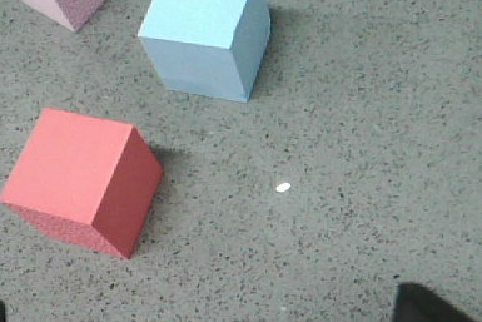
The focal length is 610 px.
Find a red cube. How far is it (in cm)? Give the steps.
Pixel: (83, 181)
Edge pixels: (22, 154), (150, 203)
Span in the image = sqrt((150 - 22)^2 + (203 - 154)^2) = 137 px
Physical span: about 8.2 cm
Depth = focal length * physical span / span in the image = 610 * 8.2 / 137 = 36.5 cm
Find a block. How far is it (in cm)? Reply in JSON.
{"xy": [205, 28], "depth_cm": 35.7}
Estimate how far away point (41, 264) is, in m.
0.386
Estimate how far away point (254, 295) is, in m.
0.346
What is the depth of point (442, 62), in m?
0.382
